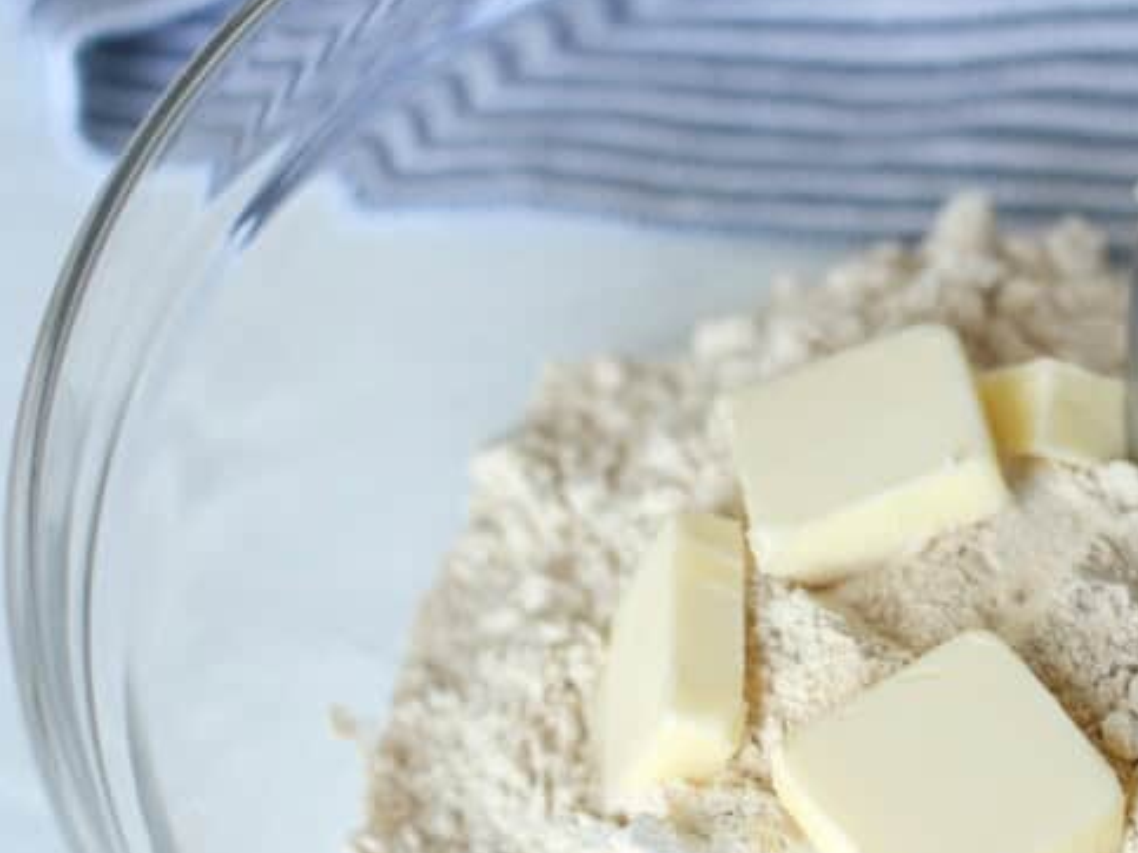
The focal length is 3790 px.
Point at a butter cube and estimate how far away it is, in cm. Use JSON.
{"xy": [950, 799], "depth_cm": 41.8}
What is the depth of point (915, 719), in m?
0.424
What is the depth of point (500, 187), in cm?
55.0
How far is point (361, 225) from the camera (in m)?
0.546
